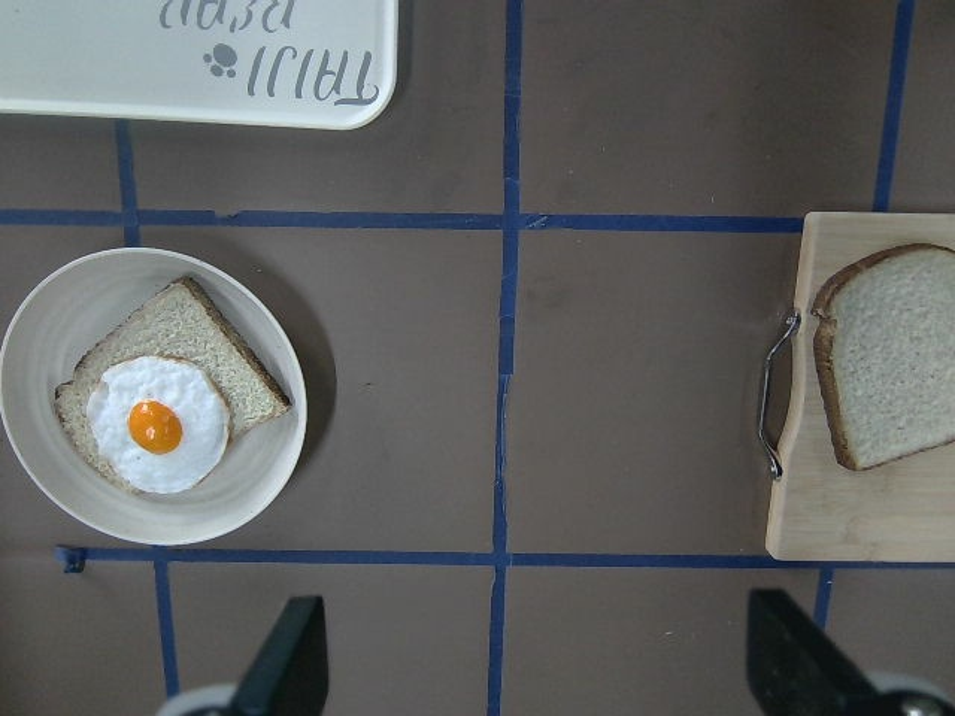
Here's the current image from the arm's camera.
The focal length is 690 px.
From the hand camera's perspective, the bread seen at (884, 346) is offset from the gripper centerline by 3.4 cm up.
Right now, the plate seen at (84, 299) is 40.0 cm from the gripper tips.
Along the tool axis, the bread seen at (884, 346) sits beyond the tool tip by 28.3 cm.
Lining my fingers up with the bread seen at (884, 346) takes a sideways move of 24.2 cm right.
